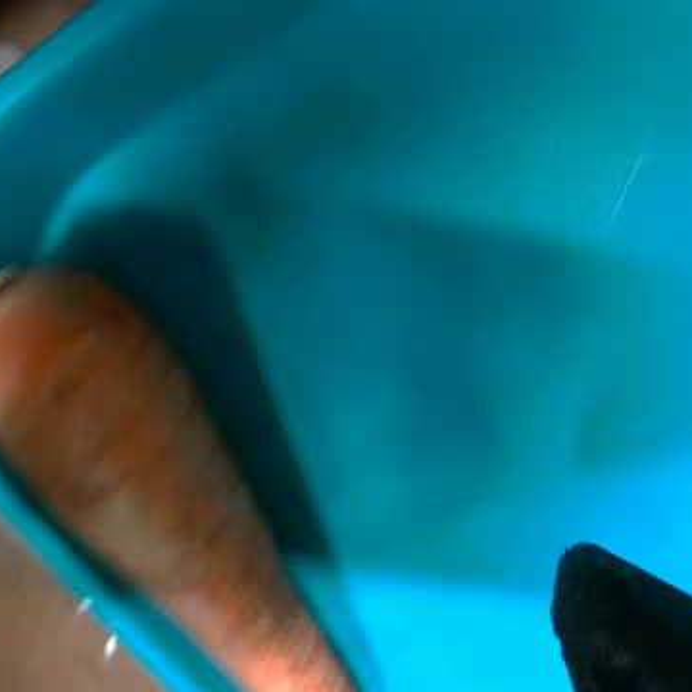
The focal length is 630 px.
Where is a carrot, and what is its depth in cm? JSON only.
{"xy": [85, 404], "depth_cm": 8.4}
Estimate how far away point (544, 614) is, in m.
0.129
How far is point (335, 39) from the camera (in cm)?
8.6
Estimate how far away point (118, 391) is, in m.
0.086
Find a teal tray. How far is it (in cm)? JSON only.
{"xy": [477, 223], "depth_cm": 9.5}
